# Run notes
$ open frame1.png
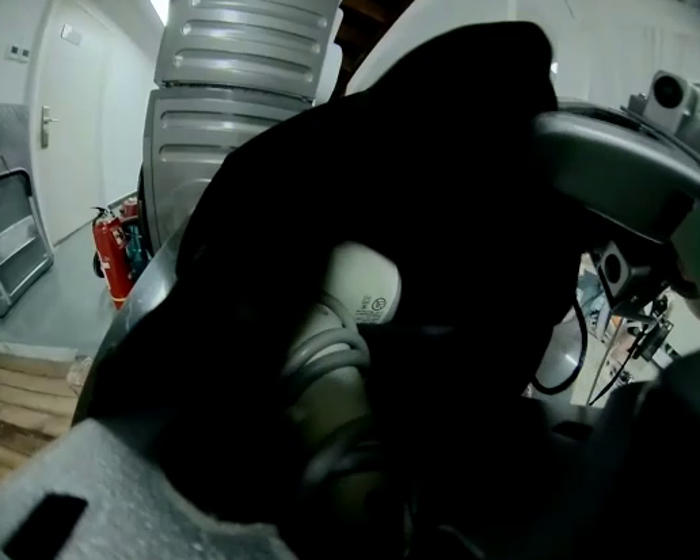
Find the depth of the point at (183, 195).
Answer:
46.8 centimeters.
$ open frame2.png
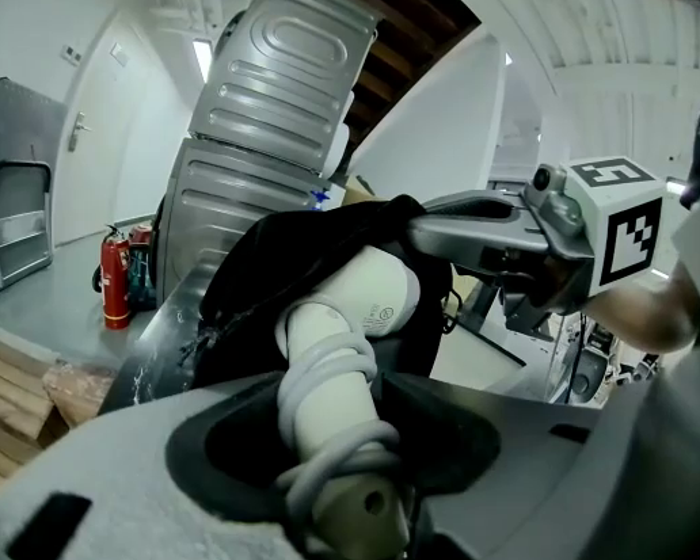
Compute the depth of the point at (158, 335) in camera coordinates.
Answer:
15.5 centimeters.
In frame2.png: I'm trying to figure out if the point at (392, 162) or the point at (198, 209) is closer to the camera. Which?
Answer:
The point at (198, 209).
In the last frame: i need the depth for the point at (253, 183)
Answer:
58.5 centimeters.
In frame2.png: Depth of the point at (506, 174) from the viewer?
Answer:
464.9 centimeters.
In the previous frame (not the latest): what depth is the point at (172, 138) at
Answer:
36.9 centimeters.
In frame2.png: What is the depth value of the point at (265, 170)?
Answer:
58.5 centimeters.
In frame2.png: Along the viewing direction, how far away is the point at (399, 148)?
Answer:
161.2 centimeters.
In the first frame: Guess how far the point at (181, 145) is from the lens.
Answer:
39.1 centimeters.
